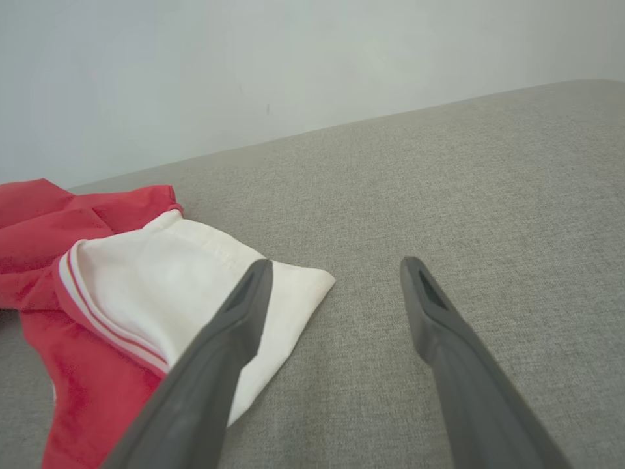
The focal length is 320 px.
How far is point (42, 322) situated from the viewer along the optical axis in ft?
0.684

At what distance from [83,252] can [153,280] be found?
0.046 meters

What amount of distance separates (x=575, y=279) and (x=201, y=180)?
1.085ft

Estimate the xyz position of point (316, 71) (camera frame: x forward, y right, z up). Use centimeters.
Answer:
(54.1, 0.9, 26.5)

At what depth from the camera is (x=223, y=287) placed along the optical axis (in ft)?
0.641

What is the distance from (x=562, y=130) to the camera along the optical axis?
25.7 cm

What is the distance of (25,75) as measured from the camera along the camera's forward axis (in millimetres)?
584

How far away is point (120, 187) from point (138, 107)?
279mm

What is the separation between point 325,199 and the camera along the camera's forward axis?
253mm

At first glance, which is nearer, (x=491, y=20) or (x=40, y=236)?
(x=40, y=236)

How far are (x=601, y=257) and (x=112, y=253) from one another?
0.919 feet

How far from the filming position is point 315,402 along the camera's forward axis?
0.139 meters

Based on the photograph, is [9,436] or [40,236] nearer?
[9,436]

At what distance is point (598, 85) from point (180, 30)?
1.913 feet

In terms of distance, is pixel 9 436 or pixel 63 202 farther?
pixel 63 202

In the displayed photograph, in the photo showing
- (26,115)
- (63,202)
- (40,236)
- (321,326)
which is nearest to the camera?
(321,326)

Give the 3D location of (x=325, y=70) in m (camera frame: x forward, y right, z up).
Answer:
(0.540, 0.023, 0.266)

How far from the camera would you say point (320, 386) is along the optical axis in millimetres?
144

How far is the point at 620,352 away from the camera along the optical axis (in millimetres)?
118

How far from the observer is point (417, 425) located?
12.2 cm

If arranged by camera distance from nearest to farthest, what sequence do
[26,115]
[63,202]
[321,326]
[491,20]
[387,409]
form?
1. [387,409]
2. [321,326]
3. [63,202]
4. [491,20]
5. [26,115]

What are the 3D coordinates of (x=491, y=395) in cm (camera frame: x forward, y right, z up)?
(5.7, 3.5, -3.1)

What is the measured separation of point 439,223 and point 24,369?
0.272m
